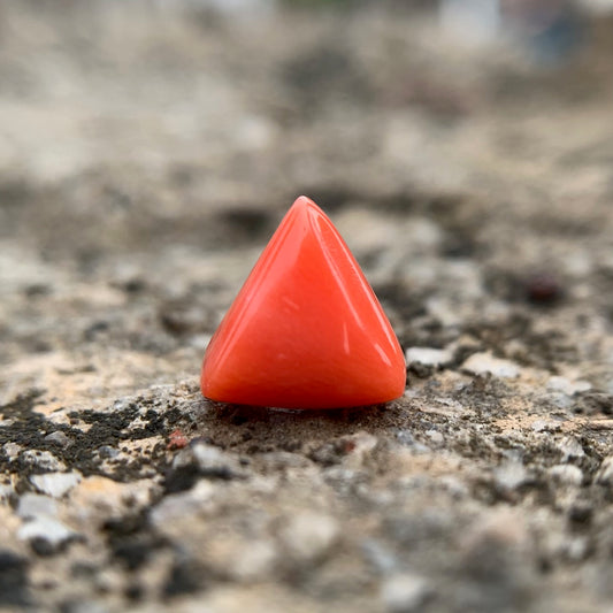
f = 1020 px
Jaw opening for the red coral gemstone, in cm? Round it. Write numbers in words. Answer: One centimetre
